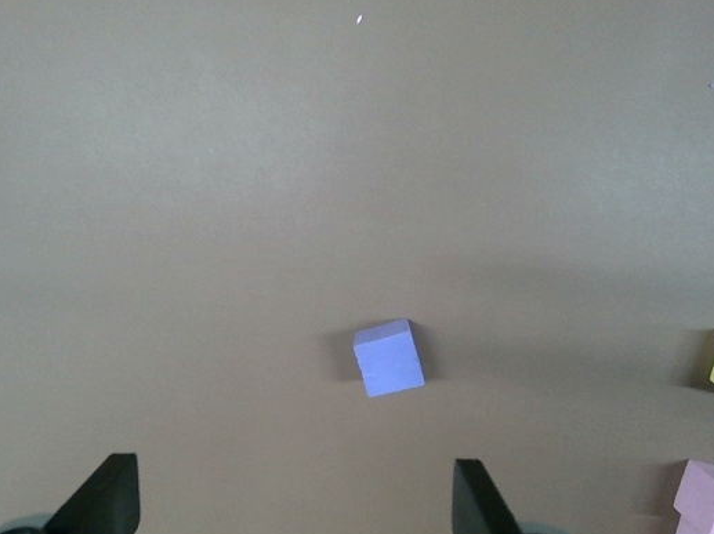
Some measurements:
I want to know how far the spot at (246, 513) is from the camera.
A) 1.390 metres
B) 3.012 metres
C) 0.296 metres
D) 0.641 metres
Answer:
D) 0.641 metres
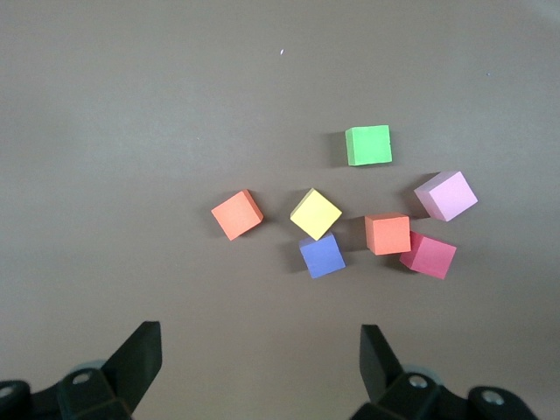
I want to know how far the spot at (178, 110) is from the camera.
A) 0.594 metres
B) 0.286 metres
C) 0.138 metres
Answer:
A) 0.594 metres
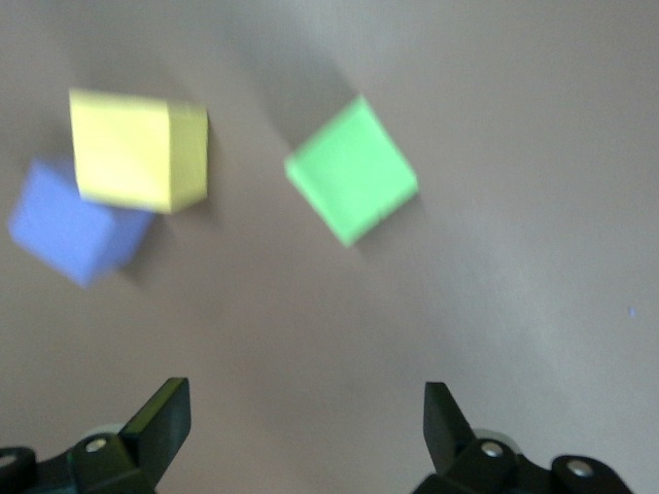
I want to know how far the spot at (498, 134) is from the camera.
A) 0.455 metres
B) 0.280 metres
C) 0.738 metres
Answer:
B) 0.280 metres
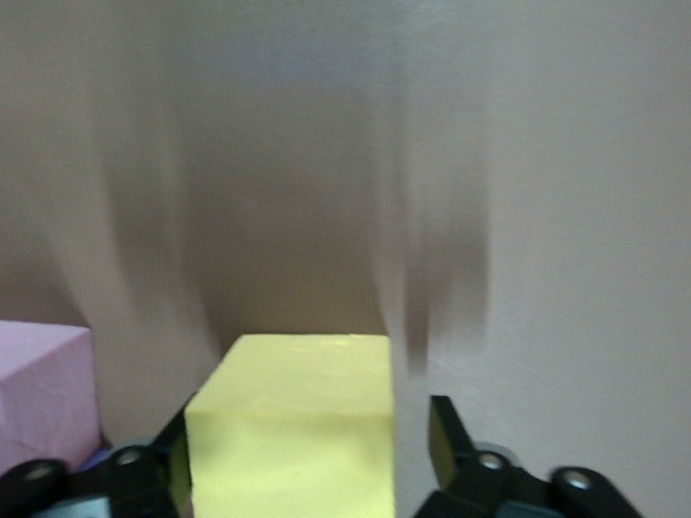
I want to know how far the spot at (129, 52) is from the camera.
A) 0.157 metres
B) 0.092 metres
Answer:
A) 0.157 metres
